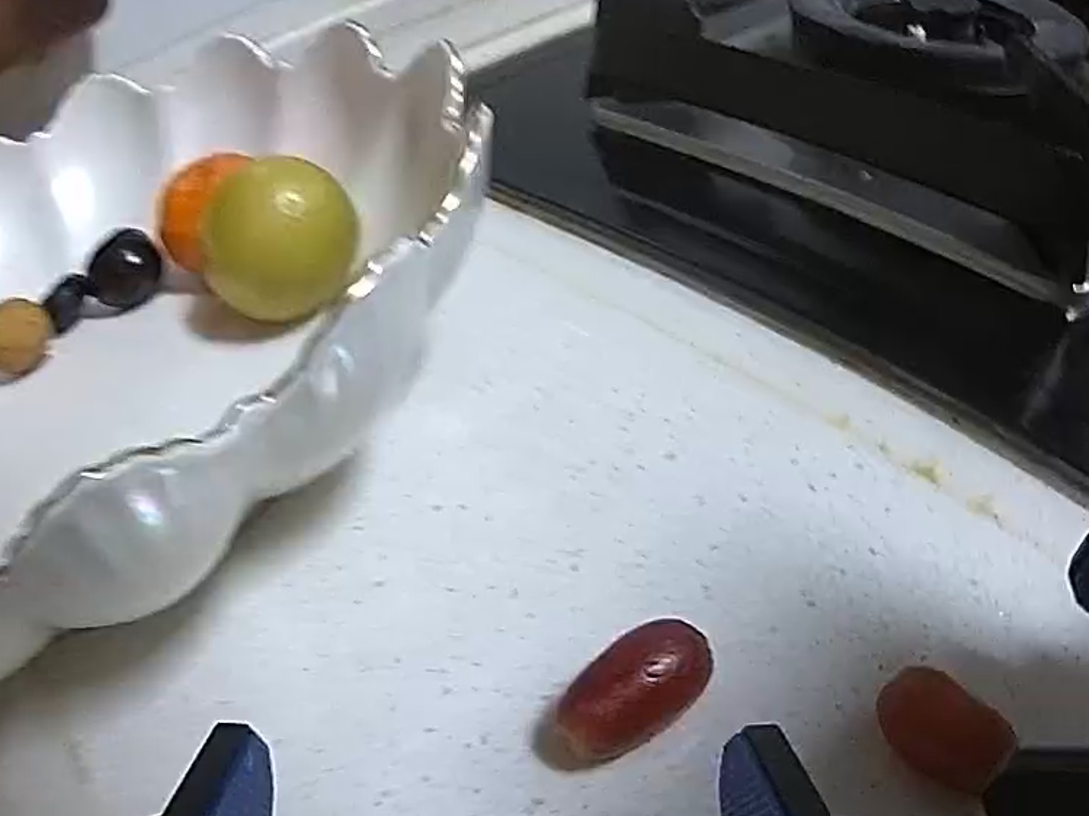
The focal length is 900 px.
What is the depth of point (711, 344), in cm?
23.3
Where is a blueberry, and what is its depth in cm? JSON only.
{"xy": [128, 266], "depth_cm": 27.8}
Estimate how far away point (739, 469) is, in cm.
20.2
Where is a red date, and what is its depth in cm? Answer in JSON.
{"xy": [653, 674], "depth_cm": 15.6}
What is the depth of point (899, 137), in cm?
22.0
